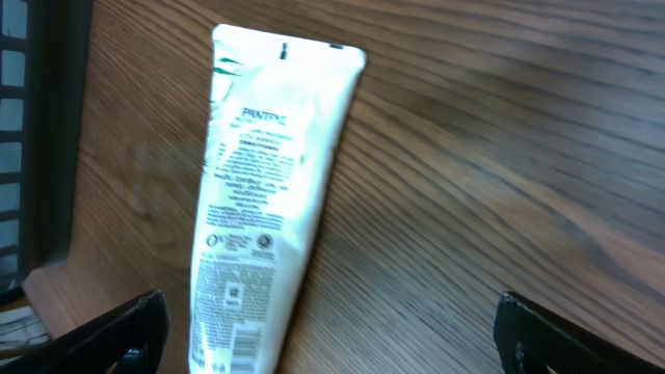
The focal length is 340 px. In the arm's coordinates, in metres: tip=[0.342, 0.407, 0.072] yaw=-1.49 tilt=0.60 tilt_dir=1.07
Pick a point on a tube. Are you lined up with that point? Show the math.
Tube: pixel (285, 77)
Where the gripper would land if lowered vertically: (410, 242)
Offset right in the image ≈ -0.058 m
Offset up in the image ≈ 0.079 m
Image right, in the arm's axes = (cos(yaw), sin(yaw)) = (cos(-1.49), sin(-1.49)) = (0.081, -0.997)
Image up, in the arm's axes = (-sin(yaw), cos(yaw)) = (0.997, 0.081)
Move = offset right * image right + offset up * image up = -0.058 * (0.081, -0.997) + 0.079 * (0.997, 0.081) = (0.074, 0.064) m
Goal = tip + move = (0.342, 0.407) + (0.074, 0.064) = (0.416, 0.471) m
Length of the move = sqrt(0.074^2 + 0.064^2) = 0.098 m
Lined up (within 0.02 m)? 0.098 >= 0.02, so no
